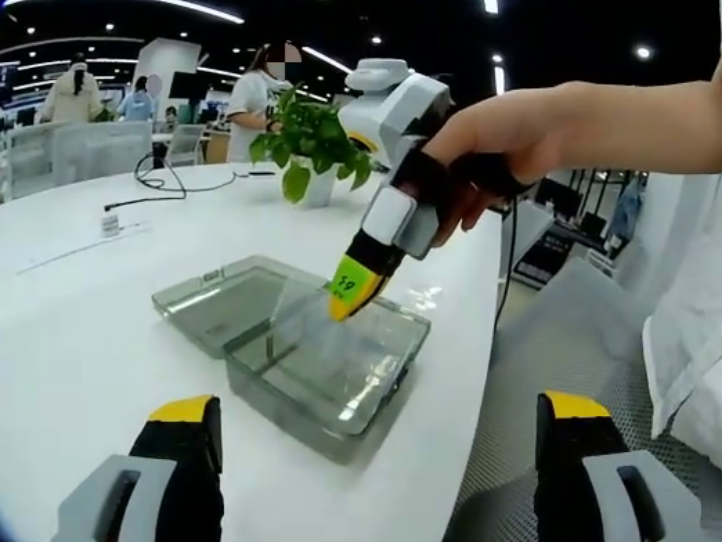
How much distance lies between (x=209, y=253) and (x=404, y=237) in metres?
0.344

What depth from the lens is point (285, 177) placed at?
2.161ft

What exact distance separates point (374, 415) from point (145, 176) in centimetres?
103.2

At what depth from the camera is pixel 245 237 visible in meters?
0.488

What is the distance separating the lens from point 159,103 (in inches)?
132.29

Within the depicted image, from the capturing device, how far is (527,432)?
0.188 meters

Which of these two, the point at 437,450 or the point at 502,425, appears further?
the point at 502,425

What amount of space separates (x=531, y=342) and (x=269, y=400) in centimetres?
28.4

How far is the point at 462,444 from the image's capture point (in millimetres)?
202

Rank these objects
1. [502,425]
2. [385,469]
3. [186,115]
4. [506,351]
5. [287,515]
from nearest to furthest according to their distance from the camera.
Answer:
[287,515], [385,469], [502,425], [506,351], [186,115]

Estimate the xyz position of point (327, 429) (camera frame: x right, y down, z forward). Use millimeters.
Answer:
(-21, 92, 152)

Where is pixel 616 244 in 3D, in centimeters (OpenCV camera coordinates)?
(234.4, -25.3, 191.2)

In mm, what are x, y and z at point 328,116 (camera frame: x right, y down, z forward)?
(-85, -384, 652)

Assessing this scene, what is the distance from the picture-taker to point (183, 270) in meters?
0.344

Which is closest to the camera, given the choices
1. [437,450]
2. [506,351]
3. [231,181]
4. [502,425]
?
[437,450]

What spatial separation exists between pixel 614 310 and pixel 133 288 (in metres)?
0.531

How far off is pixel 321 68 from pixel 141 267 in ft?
18.754

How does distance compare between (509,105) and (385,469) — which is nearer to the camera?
(509,105)

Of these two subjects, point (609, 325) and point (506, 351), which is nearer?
point (609, 325)

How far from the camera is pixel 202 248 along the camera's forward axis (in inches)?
16.35

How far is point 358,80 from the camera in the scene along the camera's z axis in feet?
0.582

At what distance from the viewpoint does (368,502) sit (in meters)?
0.148

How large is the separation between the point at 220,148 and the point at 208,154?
22.3cm
